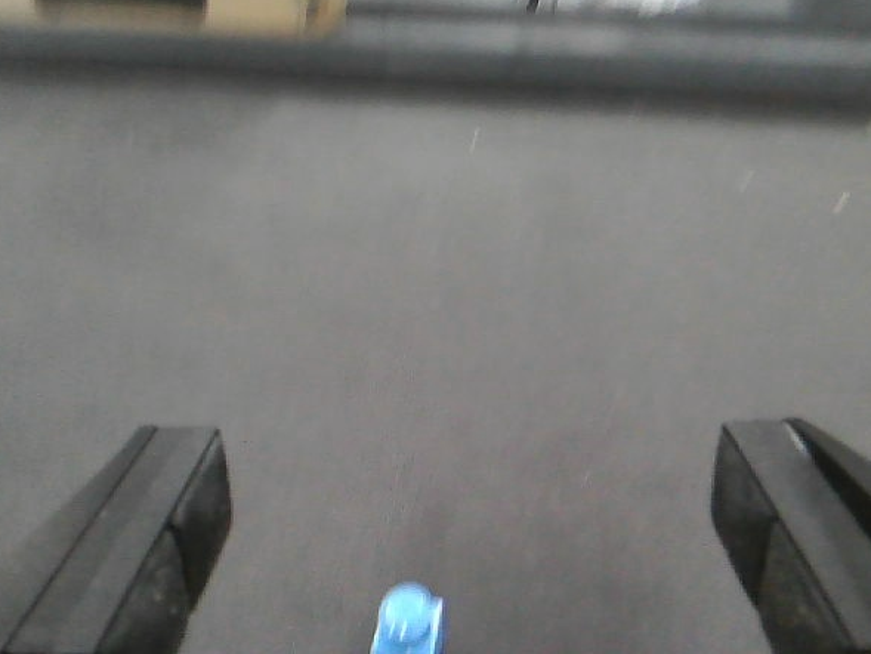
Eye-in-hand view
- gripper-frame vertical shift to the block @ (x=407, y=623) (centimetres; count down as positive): 22.7
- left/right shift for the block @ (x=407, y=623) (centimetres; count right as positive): -2.6
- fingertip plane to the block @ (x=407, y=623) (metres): 0.182
